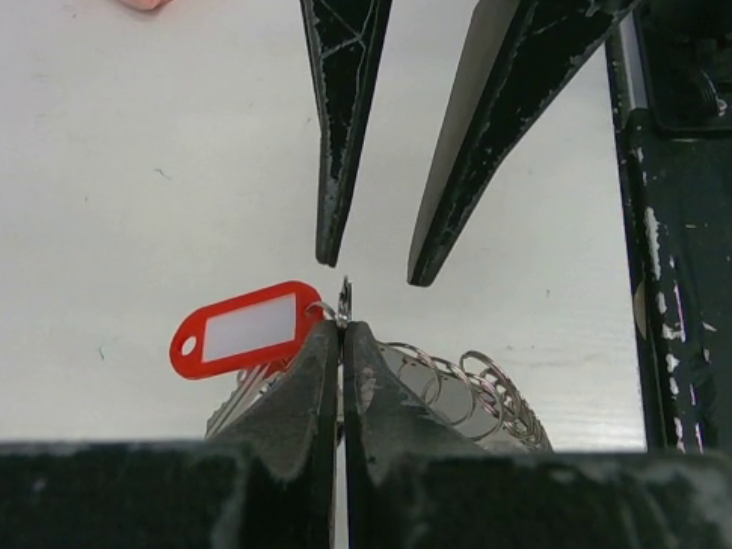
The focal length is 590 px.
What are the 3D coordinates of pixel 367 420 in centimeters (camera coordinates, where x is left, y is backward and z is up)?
(0.0, -8.6, -2.1)

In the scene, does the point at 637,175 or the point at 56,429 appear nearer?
the point at 56,429

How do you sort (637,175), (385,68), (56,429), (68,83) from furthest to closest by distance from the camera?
(68,83) → (385,68) → (637,175) → (56,429)

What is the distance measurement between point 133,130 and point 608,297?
35.4 centimetres

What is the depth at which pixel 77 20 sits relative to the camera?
52.0 cm

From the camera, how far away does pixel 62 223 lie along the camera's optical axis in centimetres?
40.8

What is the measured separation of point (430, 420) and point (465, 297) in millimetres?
256

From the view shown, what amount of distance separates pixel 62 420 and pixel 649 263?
0.348 m

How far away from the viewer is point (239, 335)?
0.541ft

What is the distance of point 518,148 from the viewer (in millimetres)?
383

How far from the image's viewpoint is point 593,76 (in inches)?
15.86

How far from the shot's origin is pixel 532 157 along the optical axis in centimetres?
37.7

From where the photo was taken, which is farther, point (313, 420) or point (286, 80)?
point (286, 80)

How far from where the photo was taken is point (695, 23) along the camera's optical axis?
1.220 ft

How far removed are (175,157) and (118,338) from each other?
0.140m

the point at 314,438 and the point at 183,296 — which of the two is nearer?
the point at 314,438

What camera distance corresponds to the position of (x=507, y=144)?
0.113 meters

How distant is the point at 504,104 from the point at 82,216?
1.236 ft

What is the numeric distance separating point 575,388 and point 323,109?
24.2 cm

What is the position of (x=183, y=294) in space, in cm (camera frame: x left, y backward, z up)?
(11.4, -36.5, -1.3)

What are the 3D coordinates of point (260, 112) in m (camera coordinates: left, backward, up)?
(0.078, -0.431, 0.120)

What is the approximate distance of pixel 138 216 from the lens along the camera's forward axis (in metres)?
0.401

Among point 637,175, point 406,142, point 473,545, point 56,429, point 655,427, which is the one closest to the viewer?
point 473,545
